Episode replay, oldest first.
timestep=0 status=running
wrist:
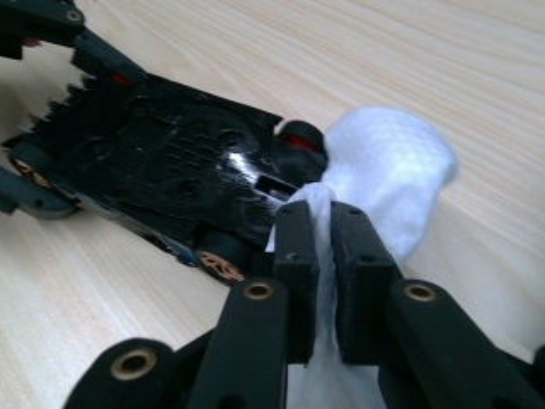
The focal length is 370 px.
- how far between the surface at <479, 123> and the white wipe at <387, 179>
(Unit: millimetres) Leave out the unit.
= 111
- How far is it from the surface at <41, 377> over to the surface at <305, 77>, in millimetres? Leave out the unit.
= 185
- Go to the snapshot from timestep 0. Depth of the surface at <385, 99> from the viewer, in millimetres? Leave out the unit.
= 192
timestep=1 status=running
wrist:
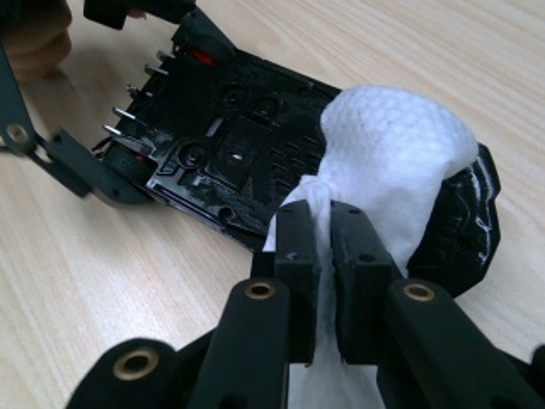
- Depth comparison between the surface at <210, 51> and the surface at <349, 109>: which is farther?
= surface at <210, 51>
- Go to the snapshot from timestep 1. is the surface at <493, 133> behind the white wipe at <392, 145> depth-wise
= yes
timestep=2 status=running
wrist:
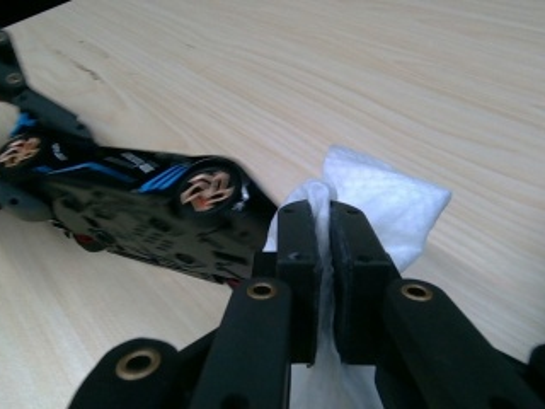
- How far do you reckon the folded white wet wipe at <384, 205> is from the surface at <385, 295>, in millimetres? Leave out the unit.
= 35
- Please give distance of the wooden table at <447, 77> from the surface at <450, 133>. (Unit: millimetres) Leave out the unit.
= 62
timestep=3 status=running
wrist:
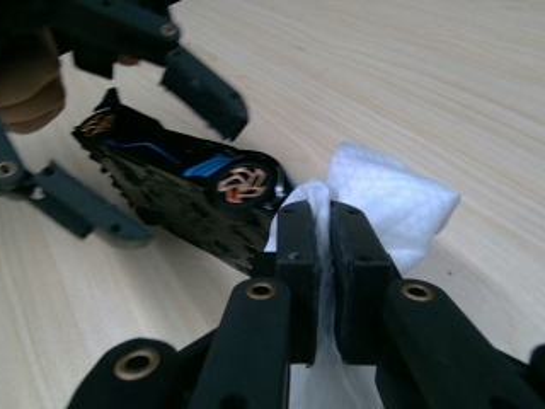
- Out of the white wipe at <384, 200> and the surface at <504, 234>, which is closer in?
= white wipe at <384, 200>
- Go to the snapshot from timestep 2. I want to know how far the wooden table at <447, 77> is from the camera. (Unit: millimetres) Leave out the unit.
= 260
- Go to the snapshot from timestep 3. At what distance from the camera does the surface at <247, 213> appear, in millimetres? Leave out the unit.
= 114
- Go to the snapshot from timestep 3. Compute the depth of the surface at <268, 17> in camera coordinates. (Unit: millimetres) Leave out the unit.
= 376
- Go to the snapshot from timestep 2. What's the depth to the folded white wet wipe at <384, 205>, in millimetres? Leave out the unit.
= 96
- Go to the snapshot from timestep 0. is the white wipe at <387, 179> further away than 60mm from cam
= yes
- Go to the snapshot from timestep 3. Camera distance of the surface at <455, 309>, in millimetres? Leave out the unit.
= 61
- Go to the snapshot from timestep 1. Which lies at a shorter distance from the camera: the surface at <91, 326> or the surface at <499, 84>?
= surface at <91, 326>
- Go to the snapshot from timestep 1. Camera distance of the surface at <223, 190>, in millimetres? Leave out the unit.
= 128
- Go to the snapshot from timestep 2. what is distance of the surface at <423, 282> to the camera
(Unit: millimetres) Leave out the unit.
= 69
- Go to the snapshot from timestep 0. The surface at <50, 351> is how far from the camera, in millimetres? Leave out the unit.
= 140
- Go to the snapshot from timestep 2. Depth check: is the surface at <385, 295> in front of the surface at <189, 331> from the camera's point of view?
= yes
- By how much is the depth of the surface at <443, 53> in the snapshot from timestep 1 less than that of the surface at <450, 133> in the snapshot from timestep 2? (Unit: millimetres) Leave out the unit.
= 34
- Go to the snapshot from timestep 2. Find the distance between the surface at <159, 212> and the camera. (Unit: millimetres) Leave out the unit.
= 136
